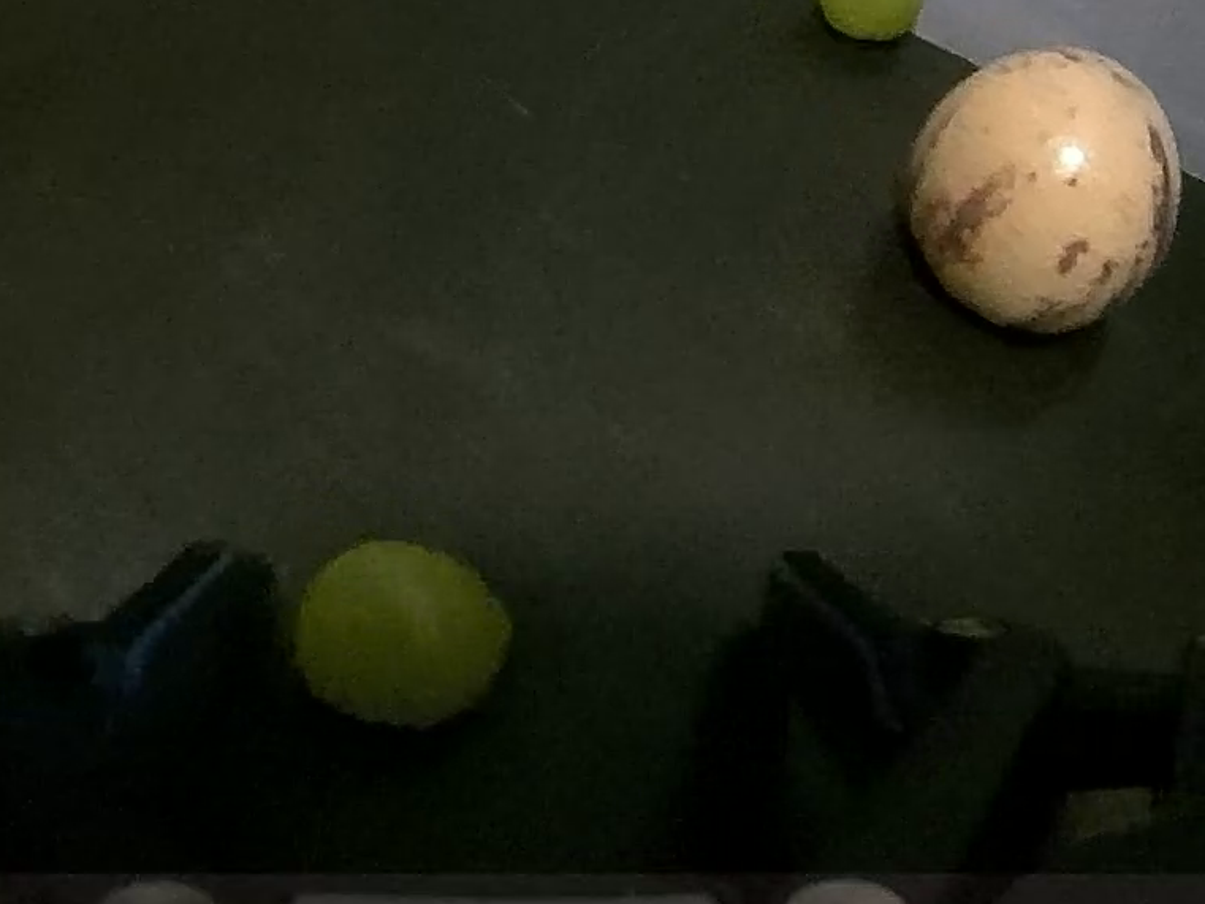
To put the cream striped melon at the image centre by sliding the object itself, should it move left or right? Answer in JSON.
Answer:
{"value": "left"}
If a plate must go to the left of both the green grape at (x=404, y=632) and the cream striped melon in the image, which one must it go beside, the green grape at (x=404, y=632) or the cream striped melon? Answer in JSON.
Answer:
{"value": "the green grape"}
If fog creeps into the image from the bottom edge, which of the green grape at (x=404, y=632) or the cream striped melon is swallowed first? Answer in JSON.
Answer:
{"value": "the green grape"}
